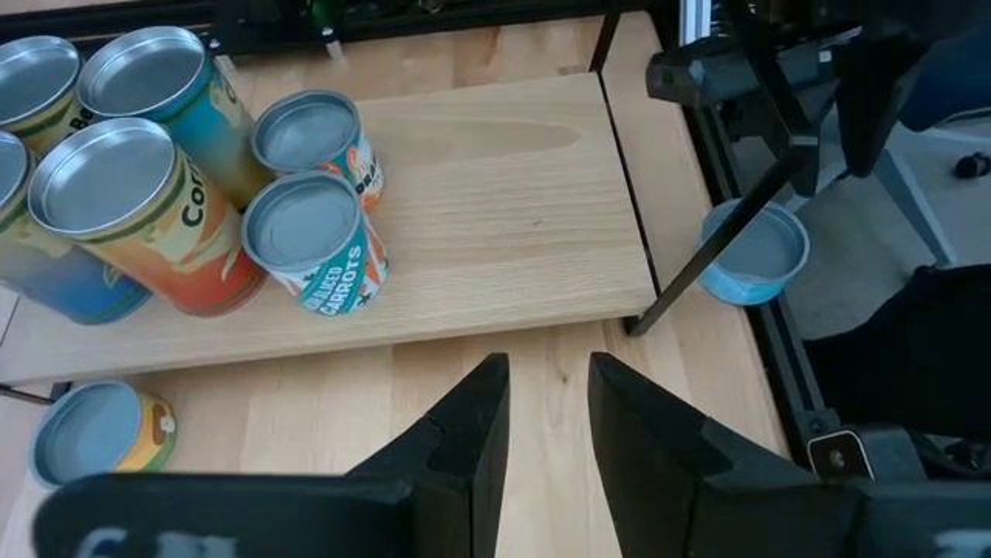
<question>Cutting the photo along a vertical line between the orange can at (121, 194) and the grey-topped can at (312, 241), which half, right or left, would the grey-topped can at (312, 241) end up in?</question>
<answer>right</answer>
<question>To push the orange can at (121, 194) toward the grey-topped can at (312, 241), which side of the orange can at (121, 194) does my hand go on, right or left, from the camera's view?</question>
<answer>left</answer>
